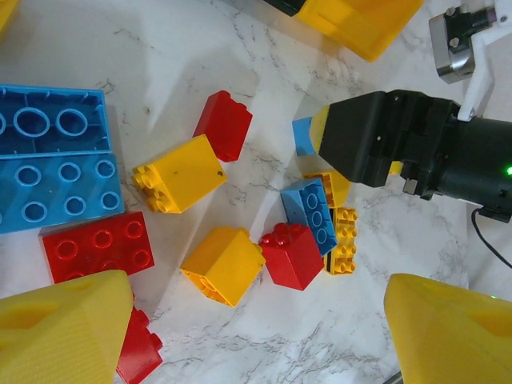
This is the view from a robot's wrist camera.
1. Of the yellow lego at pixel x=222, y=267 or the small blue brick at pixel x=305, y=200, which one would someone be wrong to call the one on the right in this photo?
the yellow lego
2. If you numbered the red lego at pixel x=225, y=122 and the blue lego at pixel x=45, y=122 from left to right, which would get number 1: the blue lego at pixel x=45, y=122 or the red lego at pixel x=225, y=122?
the blue lego
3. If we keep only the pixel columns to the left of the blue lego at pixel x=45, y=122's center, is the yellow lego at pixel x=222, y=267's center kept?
no
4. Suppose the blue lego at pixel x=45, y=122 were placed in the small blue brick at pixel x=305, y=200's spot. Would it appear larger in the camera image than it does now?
no
